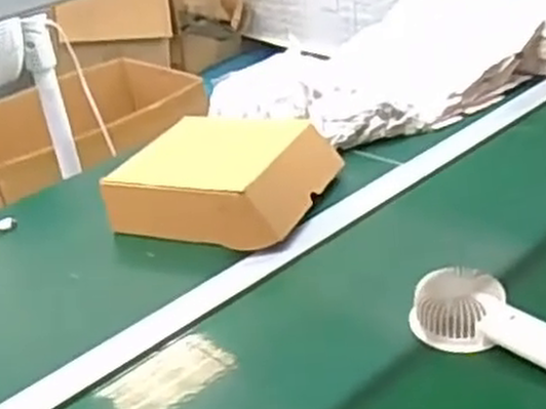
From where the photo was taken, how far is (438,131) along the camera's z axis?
1.13 metres

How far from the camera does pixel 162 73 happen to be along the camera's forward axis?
94.56 inches

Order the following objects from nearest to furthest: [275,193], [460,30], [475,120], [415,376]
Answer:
1. [415,376]
2. [275,193]
3. [475,120]
4. [460,30]

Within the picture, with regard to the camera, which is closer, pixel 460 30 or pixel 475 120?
pixel 475 120

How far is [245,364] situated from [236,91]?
556 millimetres

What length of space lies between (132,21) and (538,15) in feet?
6.07

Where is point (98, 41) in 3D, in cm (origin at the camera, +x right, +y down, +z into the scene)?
(-59.6, -55.5, 277.5)

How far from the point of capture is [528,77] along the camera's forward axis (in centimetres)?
122.4

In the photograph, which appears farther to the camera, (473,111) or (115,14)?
(115,14)

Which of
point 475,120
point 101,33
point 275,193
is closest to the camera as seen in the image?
point 275,193

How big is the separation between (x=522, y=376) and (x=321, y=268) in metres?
0.29

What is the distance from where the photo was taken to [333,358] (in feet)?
2.41

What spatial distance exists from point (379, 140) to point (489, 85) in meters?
0.20

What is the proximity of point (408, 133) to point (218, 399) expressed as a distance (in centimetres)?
54.1

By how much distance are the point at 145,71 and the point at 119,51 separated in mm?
539

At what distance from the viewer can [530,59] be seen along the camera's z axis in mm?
1220

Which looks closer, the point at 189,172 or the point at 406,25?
the point at 189,172

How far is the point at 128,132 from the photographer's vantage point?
7.252 ft

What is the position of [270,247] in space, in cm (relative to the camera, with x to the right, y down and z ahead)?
(-0.3, 4.9, 91.0)

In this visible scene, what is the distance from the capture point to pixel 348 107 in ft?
3.62

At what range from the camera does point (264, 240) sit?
0.91 m

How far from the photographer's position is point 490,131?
45.45 inches

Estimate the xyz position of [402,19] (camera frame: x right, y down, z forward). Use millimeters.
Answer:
(219, -312, 1370)
